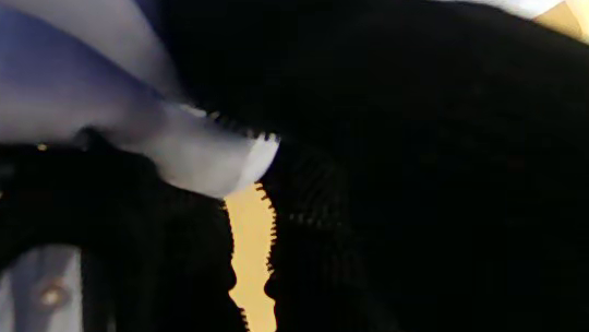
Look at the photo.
camera range to the point at column 176, row 108 = 3.5 inches
the point at column 124, row 39 depth from viewpoint = 3.3 inches
the point at column 3, row 138 camera distance = 3.2 inches
